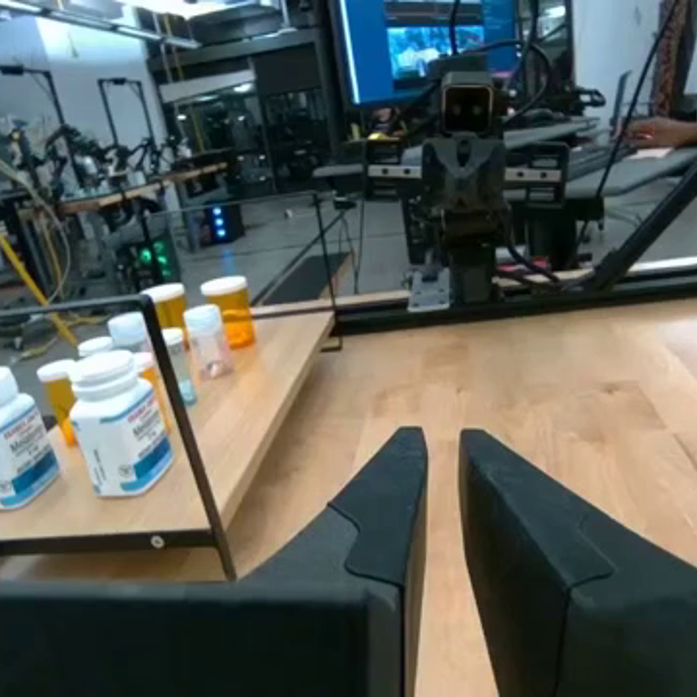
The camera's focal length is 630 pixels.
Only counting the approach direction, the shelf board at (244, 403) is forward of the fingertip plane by 37 cm.
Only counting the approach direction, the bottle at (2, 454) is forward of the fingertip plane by 24 cm.
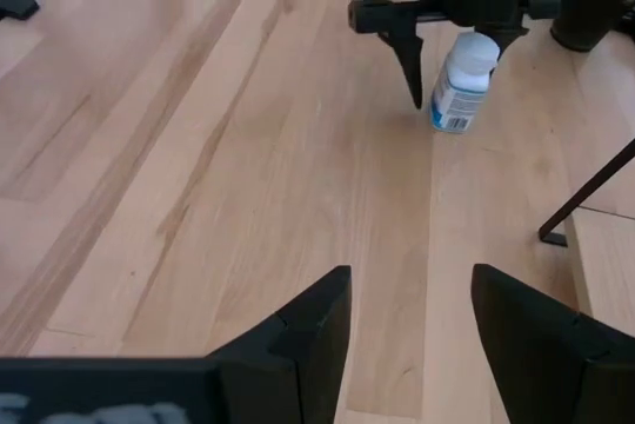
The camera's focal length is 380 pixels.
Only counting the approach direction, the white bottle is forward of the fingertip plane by 26 cm.
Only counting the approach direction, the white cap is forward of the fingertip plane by 25 cm.
